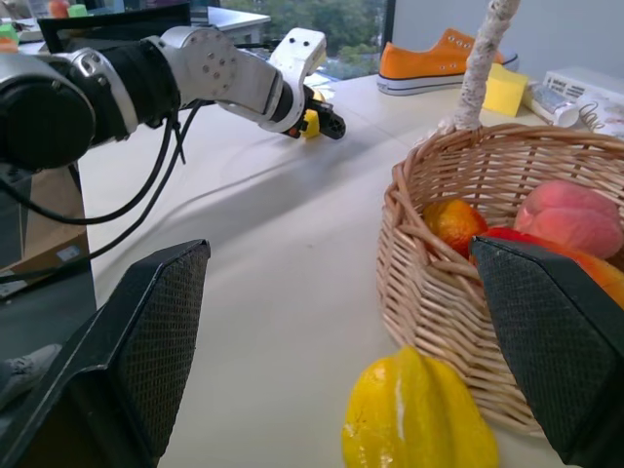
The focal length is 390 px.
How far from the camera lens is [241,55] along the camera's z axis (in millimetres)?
340

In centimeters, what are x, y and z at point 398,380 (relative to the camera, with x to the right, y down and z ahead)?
(4.6, 7.3, 19.1)

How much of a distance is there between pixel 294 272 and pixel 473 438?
0.586 feet

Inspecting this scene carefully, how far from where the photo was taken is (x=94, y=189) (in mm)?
420

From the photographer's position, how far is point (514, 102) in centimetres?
58.7

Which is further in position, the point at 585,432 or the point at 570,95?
the point at 570,95

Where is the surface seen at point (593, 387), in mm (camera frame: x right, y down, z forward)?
(45, 24, 60)

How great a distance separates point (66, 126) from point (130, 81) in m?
0.06

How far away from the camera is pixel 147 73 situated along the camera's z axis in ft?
0.91

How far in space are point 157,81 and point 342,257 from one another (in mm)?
200

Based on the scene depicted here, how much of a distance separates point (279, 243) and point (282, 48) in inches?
9.26

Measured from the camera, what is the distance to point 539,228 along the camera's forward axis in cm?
27.6

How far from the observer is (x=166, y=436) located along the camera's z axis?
0.07 meters

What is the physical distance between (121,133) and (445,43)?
0.59 metres

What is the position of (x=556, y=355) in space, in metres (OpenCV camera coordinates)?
(0.045, 0.022, 0.069)

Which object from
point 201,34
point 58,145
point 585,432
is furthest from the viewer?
point 201,34

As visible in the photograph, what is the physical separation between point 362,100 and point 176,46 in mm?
416

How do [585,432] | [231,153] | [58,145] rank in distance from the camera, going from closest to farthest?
[585,432], [58,145], [231,153]

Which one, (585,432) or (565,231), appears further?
(565,231)

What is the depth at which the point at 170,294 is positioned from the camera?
0.07 m

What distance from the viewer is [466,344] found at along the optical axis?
7.92 inches

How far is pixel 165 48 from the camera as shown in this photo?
28.9 cm

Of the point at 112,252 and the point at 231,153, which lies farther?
the point at 231,153
